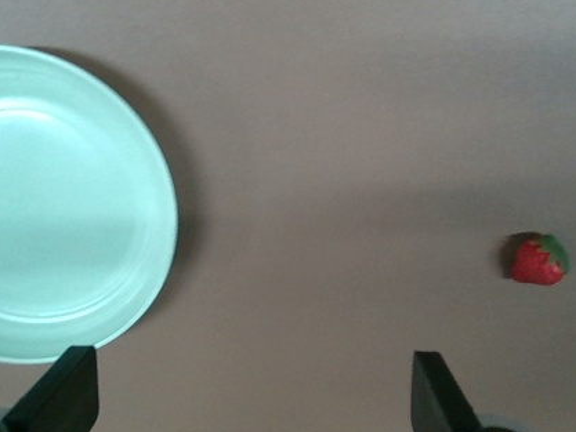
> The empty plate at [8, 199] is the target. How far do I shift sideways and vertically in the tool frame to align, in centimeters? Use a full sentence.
The in-plane displacement from the gripper axis to the empty plate at [8, 199] amounts to 16.7 centimeters left and 3.4 centimeters up.
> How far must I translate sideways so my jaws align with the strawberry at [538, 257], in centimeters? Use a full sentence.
The left/right displacement of the strawberry at [538, 257] relative to the tool tip is 16.5 centimeters right.
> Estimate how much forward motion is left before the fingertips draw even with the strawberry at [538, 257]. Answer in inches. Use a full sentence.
Ignoring sideways offset, the strawberry at [538, 257] is ahead of the fingertips along the approach axis by 6.7 inches.
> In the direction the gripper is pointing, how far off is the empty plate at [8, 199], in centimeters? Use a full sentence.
In the gripper's forward direction, the gap from the tips to the empty plate at [8, 199] measures 17.6 centimeters.
